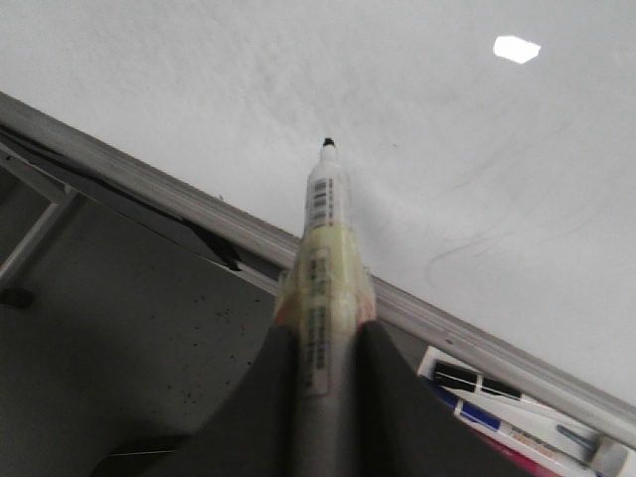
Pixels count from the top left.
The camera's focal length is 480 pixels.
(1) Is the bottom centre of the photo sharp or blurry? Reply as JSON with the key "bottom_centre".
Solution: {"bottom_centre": "blurry"}
(2) Kindly provide the distance between the point at (568, 391) and the point at (502, 214). Answer in cm.
Solution: 9.0 cm.
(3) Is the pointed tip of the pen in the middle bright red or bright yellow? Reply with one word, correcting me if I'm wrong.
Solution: Black
(4) Tell me how far into the scene the marker at (326, 238) sits, measured from the camera. Answer in cm.
Solution: 13.2 cm.
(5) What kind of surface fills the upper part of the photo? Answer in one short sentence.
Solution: It is a smooth, pale white board-like surface with a straight edge.
